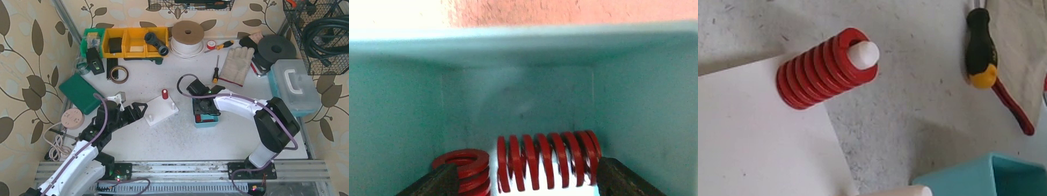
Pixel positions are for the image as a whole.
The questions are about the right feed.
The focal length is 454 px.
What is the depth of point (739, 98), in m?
0.237
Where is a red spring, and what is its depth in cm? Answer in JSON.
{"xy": [825, 70], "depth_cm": 23.5}
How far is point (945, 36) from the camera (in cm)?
46.0
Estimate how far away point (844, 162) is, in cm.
28.6
